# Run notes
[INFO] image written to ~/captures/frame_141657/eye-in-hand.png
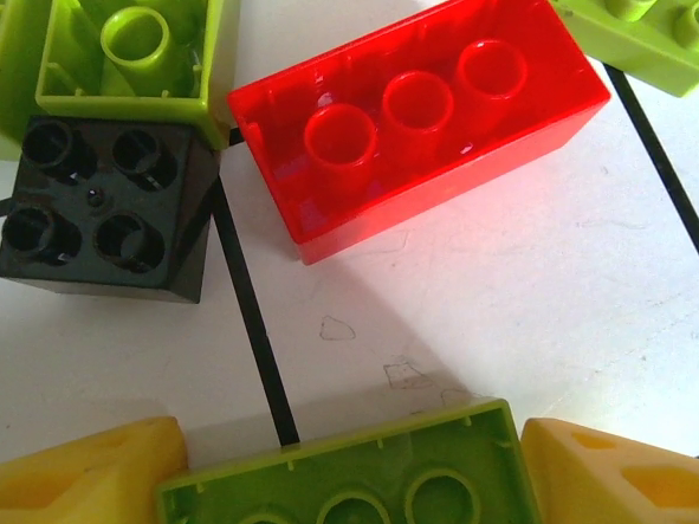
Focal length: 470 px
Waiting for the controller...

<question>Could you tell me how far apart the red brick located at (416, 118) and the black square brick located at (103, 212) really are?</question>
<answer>Around 6.0 cm</answer>
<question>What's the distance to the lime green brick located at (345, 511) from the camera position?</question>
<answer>Around 8.2 cm</answer>
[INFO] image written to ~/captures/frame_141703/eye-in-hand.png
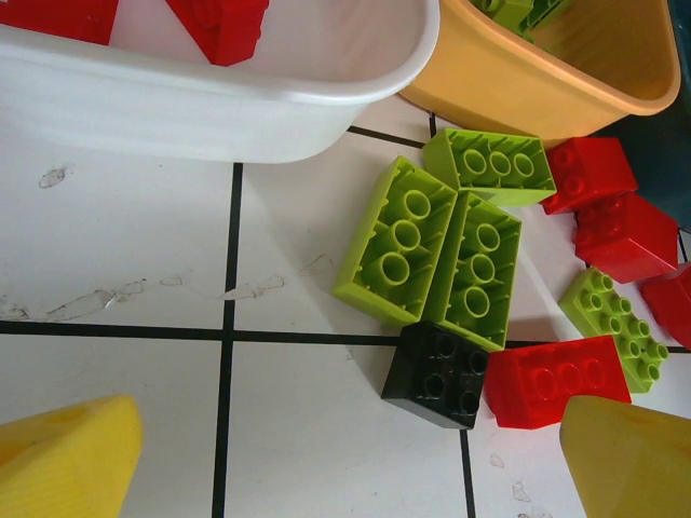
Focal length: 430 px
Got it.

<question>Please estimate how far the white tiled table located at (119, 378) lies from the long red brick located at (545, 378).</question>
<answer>Around 16.4 cm</answer>
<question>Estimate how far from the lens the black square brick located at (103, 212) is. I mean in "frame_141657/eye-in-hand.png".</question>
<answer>Around 8.3 cm</answer>
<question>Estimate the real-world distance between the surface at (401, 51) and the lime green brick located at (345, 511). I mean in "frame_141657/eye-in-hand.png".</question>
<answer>Around 8.6 cm</answer>
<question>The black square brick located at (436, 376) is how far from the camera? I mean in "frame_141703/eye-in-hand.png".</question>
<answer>Around 15.6 cm</answer>
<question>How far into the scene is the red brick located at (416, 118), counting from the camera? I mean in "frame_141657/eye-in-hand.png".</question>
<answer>Around 8.9 cm</answer>
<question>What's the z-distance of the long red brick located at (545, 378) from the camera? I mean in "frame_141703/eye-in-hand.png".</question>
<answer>Around 18.0 cm</answer>
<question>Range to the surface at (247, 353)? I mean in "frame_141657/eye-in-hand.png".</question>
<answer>Around 9.8 cm</answer>
